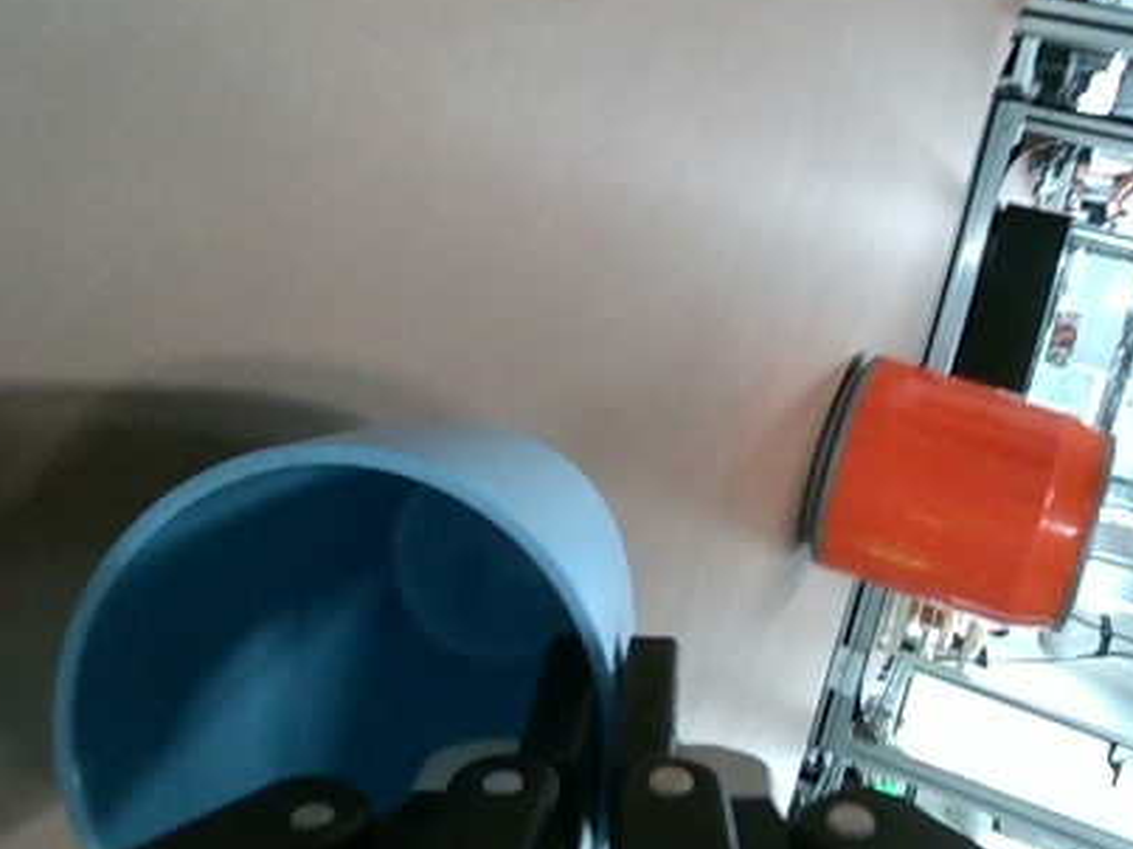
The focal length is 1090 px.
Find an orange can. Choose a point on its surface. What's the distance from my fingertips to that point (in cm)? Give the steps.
Where the fingertips would meet: at (612, 741), depth ≈ 16.4 cm
Orange can: at (957, 493), depth ≈ 81.2 cm
Forward = object depth − fingertip depth = 81.2 − 16.4 = 64.8 cm
Right of the fingertips ≈ 21.6 cm
Down from the fingertips ≈ 6.0 cm
Distance = √(forward² + right² + down²) = √(64.8² + 21.6² + 6.0²) = 68.6 cm
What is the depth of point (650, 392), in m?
0.43
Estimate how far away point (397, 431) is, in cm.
16.5
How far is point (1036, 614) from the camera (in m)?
0.83
